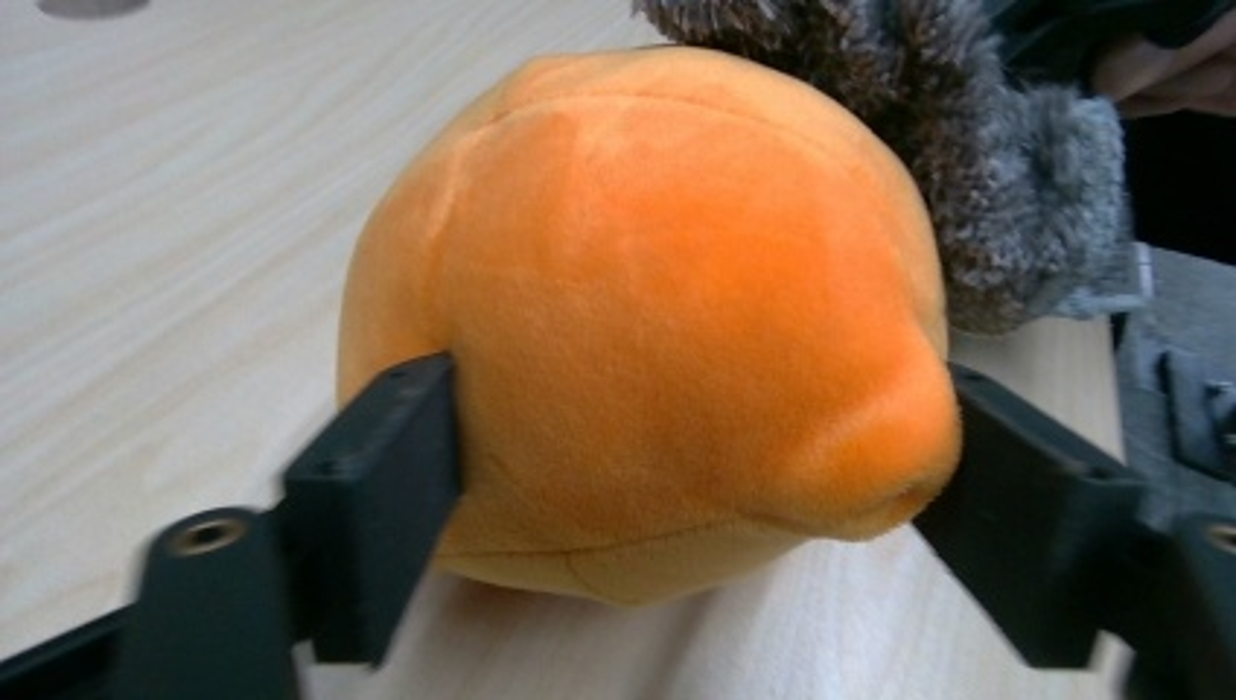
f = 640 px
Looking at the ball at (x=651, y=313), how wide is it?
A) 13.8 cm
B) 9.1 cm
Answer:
B
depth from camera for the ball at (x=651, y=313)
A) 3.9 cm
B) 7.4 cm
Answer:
B
